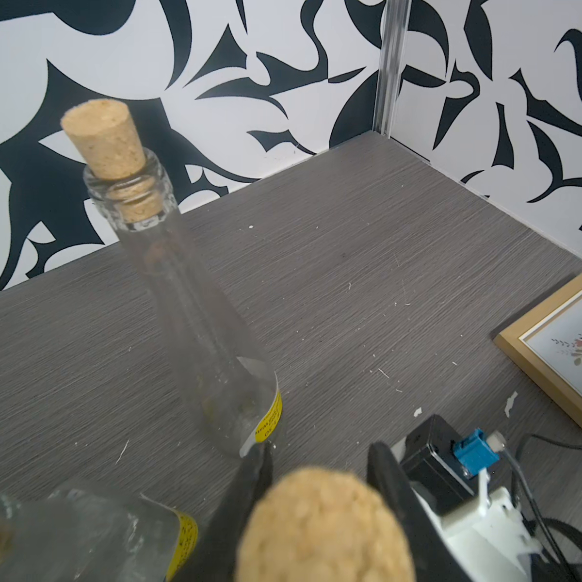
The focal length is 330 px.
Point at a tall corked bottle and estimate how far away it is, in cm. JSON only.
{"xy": [222, 368], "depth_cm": 21.5}
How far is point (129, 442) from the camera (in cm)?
36.5
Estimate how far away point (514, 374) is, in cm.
40.7
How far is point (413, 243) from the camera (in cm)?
55.0
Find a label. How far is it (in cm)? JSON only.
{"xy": [184, 526], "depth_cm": 22.3}
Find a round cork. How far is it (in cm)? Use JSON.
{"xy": [342, 542], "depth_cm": 5.8}
